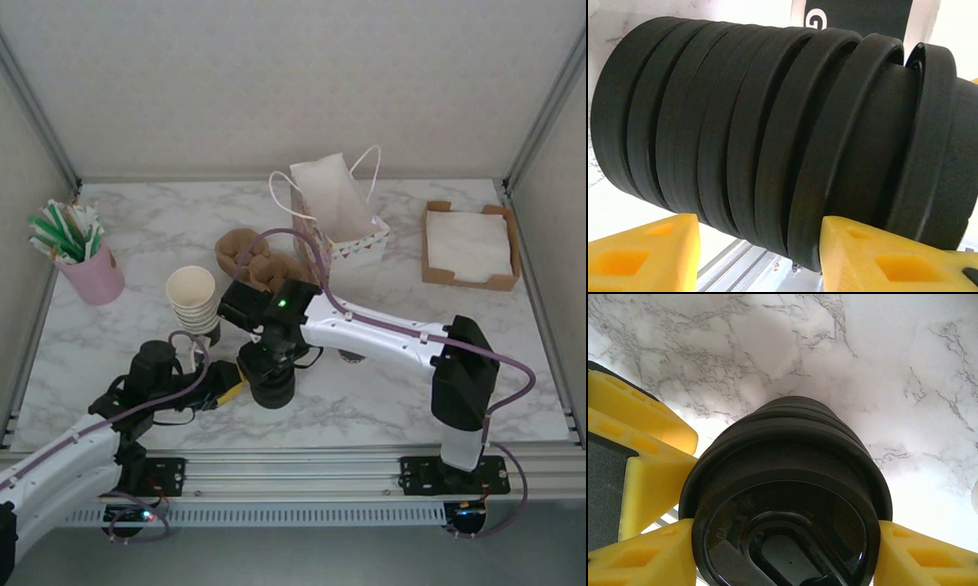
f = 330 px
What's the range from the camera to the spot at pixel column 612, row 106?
11.4 centimetres.
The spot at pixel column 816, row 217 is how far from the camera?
9.3 centimetres.
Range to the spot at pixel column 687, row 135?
10.6 centimetres.
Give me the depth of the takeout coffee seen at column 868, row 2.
24.1 centimetres.
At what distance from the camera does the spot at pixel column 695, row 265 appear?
9.0 centimetres.
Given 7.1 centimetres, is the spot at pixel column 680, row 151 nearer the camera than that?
No.
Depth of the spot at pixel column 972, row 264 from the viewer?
7.0 centimetres.
